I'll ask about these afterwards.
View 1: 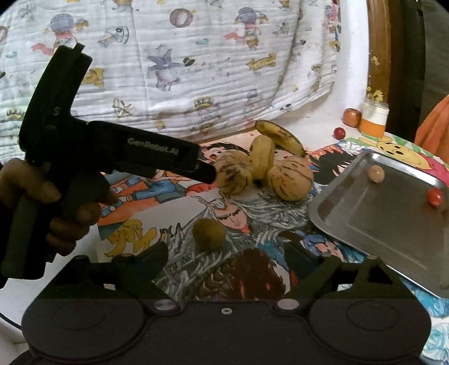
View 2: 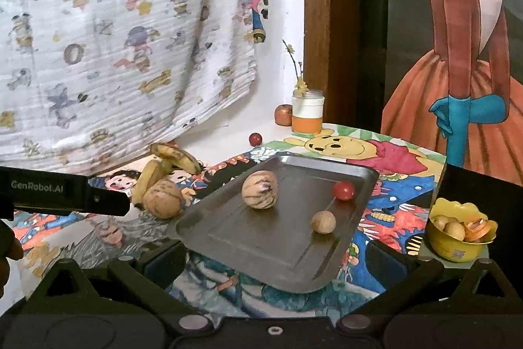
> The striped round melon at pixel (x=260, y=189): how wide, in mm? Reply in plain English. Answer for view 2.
Roughly 48 mm.
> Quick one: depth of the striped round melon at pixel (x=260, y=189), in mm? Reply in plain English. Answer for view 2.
The striped round melon at pixel (x=260, y=189) sits about 368 mm away.
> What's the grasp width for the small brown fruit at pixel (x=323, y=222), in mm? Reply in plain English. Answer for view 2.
I'd estimate 30 mm.
